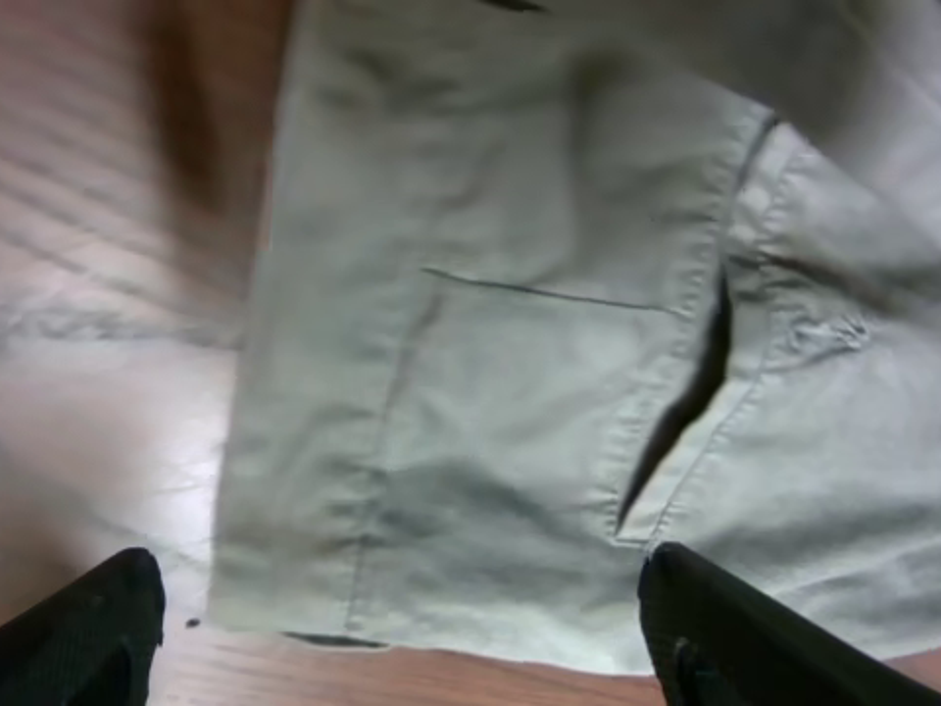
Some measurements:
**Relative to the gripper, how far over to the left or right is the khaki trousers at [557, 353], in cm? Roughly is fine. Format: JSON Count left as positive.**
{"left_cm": -4}

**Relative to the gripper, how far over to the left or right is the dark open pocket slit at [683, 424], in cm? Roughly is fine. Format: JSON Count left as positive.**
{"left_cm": -9}

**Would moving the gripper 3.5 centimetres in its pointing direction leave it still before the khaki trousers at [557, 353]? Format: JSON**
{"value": true}

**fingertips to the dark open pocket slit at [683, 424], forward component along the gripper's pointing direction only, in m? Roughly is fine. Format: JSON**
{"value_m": 0.10}

